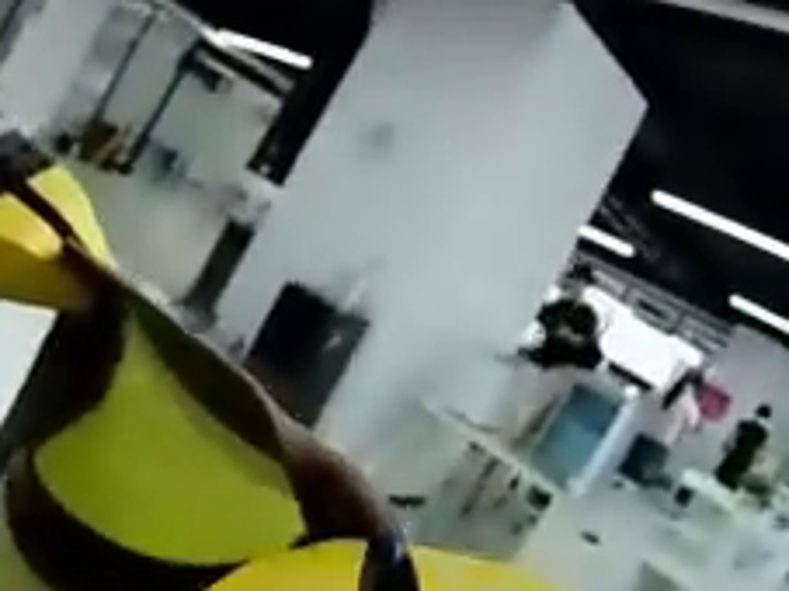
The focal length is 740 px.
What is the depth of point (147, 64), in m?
5.582
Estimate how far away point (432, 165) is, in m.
3.246
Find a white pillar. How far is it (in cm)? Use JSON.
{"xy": [464, 151], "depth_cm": 318.1}
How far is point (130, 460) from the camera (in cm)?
16.7
